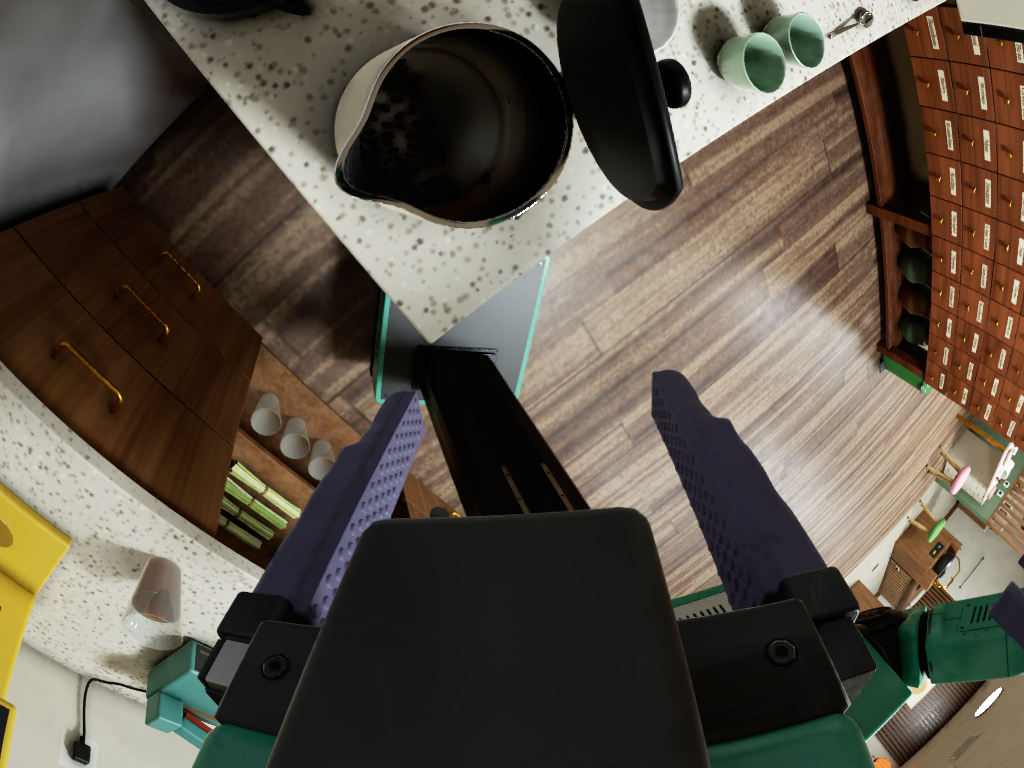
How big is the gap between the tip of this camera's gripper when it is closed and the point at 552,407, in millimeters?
1567

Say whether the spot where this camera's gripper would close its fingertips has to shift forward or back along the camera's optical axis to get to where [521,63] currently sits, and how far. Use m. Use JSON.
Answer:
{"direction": "forward", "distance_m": 0.103}

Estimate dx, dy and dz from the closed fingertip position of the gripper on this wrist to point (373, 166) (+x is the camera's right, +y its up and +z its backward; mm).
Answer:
(-130, 197, -219)

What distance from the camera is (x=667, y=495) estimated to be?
2.236 meters

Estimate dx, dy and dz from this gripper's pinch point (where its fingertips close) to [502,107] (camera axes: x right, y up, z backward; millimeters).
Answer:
(-17, 259, -228)

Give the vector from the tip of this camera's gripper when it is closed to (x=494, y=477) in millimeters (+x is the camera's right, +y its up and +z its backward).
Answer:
(-37, -146, -619)

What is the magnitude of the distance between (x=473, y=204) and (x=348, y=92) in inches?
5.27

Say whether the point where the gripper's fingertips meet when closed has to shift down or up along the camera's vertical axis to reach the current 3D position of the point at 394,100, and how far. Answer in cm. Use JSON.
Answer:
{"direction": "up", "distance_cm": 25.0}

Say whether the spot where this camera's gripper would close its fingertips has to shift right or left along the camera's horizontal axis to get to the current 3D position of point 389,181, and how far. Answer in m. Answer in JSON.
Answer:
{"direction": "left", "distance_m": 0.118}

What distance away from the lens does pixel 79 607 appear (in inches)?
19.75

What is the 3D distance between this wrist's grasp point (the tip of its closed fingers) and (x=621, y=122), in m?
0.128

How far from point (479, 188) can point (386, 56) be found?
19.3 centimetres

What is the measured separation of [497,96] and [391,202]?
0.227 metres

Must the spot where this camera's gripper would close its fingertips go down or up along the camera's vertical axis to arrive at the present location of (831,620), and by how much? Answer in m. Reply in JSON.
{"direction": "down", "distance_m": 0.032}

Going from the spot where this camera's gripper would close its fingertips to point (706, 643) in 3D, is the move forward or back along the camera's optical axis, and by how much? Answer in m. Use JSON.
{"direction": "back", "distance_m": 0.115}

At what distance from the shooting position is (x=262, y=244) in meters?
1.142

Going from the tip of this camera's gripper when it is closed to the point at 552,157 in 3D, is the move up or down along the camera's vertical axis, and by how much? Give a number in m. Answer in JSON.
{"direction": "up", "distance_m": 0.148}

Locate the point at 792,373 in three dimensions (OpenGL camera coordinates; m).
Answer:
(1.392, 0.052, -2.146)

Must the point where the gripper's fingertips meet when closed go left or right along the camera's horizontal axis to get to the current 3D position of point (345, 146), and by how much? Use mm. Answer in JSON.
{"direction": "left", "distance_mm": 94}

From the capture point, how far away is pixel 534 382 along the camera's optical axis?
1649 millimetres
